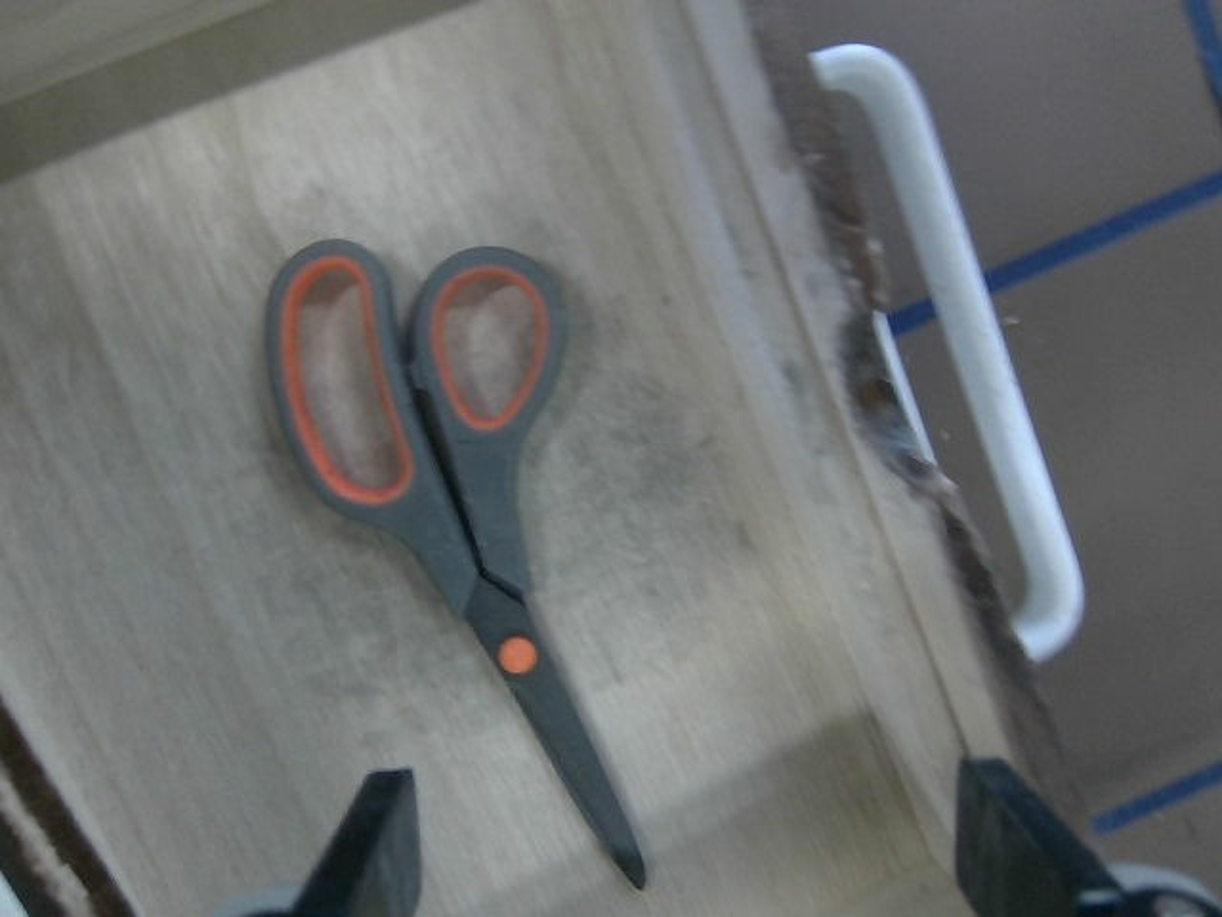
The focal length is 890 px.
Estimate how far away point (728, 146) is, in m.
0.231
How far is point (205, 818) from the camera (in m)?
0.244
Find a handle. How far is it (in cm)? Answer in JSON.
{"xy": [863, 71], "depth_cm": 21.6}
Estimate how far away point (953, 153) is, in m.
0.353
